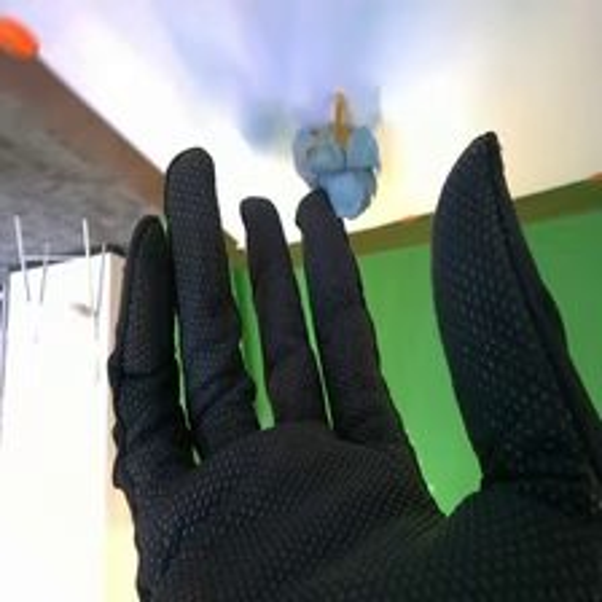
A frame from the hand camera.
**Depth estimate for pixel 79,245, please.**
201.0cm.

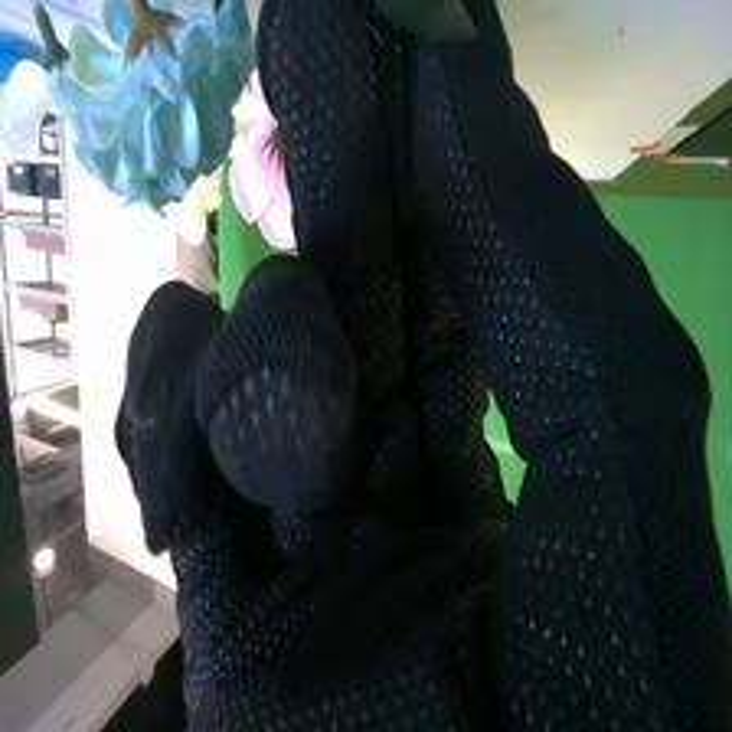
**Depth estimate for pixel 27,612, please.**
59.8cm.

